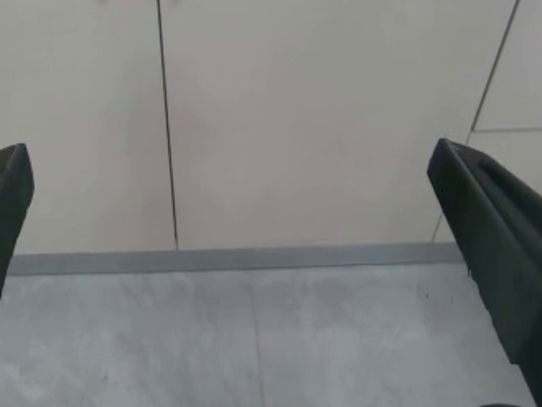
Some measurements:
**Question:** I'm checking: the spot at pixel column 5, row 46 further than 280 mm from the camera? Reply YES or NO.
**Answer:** YES

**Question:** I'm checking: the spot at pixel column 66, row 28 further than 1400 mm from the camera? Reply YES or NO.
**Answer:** NO

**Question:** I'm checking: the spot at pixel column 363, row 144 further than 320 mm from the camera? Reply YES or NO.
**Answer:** YES

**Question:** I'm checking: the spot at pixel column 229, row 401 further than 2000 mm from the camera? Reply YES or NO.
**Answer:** NO

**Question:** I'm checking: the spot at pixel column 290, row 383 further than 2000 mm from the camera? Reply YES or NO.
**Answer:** NO

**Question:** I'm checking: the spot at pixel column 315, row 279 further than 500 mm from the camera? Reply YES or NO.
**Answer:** YES

